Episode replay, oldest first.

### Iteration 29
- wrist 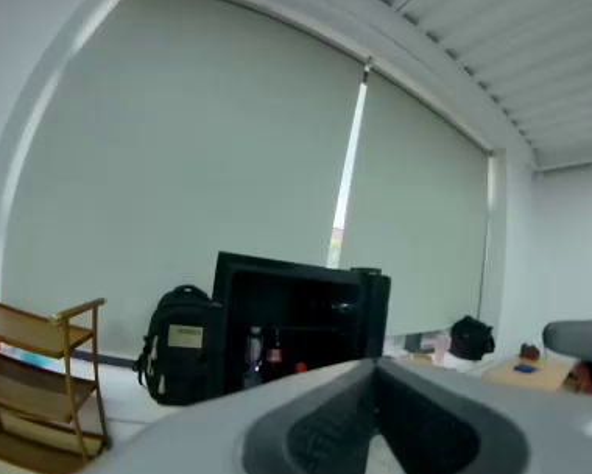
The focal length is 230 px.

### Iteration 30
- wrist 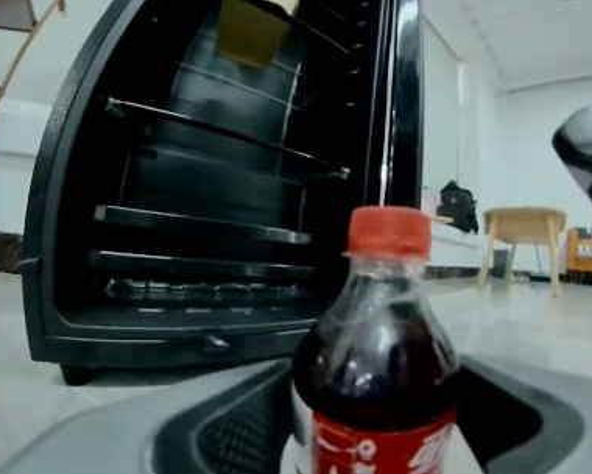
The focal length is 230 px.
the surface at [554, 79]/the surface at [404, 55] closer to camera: The surface at [404, 55].
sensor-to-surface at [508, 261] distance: 1.87 m.
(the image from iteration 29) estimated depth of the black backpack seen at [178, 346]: 0.99 m.
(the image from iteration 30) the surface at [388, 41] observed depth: 0.29 m.
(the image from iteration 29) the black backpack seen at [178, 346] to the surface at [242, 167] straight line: 0.93 m.
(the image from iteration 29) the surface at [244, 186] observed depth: 1.29 m.
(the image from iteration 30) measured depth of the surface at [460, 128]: 2.12 m.
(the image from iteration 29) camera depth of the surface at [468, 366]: 1.54 m.
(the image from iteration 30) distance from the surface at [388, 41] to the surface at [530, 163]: 3.62 m.
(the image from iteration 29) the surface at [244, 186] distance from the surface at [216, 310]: 0.87 m.
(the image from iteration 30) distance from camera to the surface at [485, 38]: 1.92 m.
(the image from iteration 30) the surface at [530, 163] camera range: 2.13 m.
